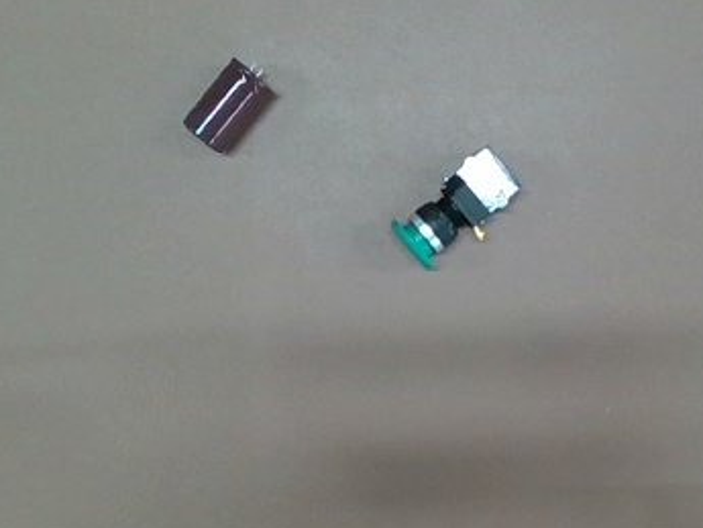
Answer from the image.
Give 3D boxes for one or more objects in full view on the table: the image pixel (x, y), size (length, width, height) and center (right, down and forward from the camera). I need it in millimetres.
1. dark brown cylindrical capacitor: [239, 94], [53, 30, 24], [-71, -96, 509] mm

